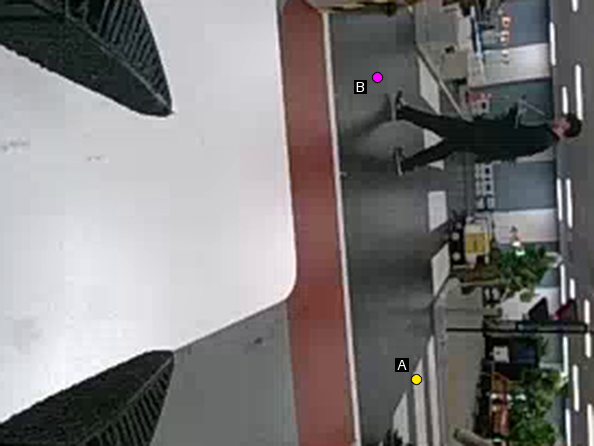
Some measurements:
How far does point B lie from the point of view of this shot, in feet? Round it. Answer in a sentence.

Point B has a depth from the camera of 14 feet.

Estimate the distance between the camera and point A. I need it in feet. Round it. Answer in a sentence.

The z-distance from the camera to point A is 17 feet.

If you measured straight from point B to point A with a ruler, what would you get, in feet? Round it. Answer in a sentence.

In the real scene, point B and point A are separated by 11 feet, point to point.

